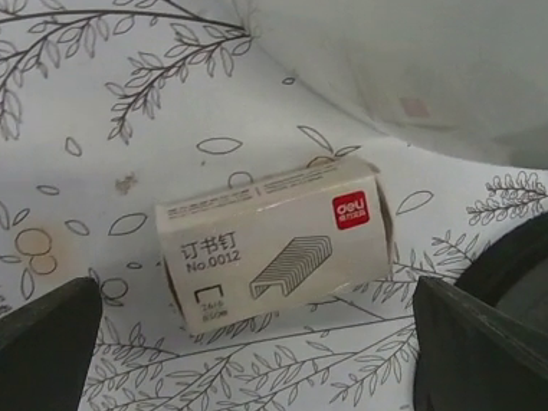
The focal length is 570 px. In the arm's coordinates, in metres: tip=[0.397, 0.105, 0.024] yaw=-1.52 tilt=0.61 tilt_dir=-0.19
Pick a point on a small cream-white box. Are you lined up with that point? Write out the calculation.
Small cream-white box: at (275, 245)
Spot straight below the gripper: (255, 291)
Gap right in the picture ≈ 0.004 m
Gap up in the picture ≈ 0.016 m
Picture right, in the arm's axes = (cos(yaw), sin(yaw)) = (cos(-1.52), sin(-1.52)) = (0.051, -0.999)
Picture up, in the arm's axes = (-sin(yaw), cos(yaw)) = (0.999, 0.051)
Move = gap right × picture right + gap up × picture up = 0.004 × (0.051, -0.999) + 0.016 × (0.999, 0.051) = (0.016, -0.003) m
Target = tip + move = (0.397, 0.105) + (0.016, -0.003) = (0.413, 0.102) m
Length of the move = √(0.016² + (-0.003)²) = 0.016 m
Lined up (within 0.02 m)? 0.016 < 0.02, so yes
